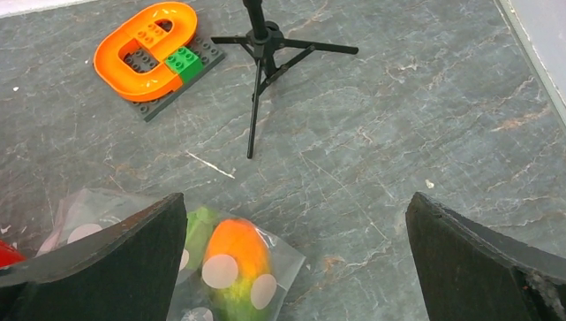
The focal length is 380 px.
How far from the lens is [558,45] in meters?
0.422

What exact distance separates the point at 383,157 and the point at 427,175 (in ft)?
0.155

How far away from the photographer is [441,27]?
0.460m

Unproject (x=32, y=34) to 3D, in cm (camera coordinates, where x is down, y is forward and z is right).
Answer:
(-18.3, 56.7, -36.5)

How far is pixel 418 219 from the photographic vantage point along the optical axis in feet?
0.430

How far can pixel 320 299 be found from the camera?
0.340 metres

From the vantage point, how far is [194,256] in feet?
0.961

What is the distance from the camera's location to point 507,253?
0.277 feet

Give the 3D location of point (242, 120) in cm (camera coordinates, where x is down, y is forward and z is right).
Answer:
(-4.6, 44.1, -4.6)

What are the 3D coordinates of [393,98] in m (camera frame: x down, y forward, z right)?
(-0.070, 0.425, 0.125)

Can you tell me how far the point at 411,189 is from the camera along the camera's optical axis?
373 mm

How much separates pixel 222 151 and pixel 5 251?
217 mm

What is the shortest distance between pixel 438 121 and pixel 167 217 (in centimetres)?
34.9

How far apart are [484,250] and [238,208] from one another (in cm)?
32.1

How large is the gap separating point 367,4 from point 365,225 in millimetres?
299

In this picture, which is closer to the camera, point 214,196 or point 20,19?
point 214,196

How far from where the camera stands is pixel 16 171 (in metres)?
0.457

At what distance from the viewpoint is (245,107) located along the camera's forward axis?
0.449m

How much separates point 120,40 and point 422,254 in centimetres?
48.1

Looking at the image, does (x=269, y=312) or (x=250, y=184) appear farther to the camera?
(x=250, y=184)

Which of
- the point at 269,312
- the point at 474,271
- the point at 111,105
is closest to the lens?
the point at 474,271

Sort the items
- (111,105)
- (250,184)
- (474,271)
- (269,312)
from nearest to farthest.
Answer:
(474,271) → (269,312) → (250,184) → (111,105)

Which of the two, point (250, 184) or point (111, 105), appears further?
point (111, 105)
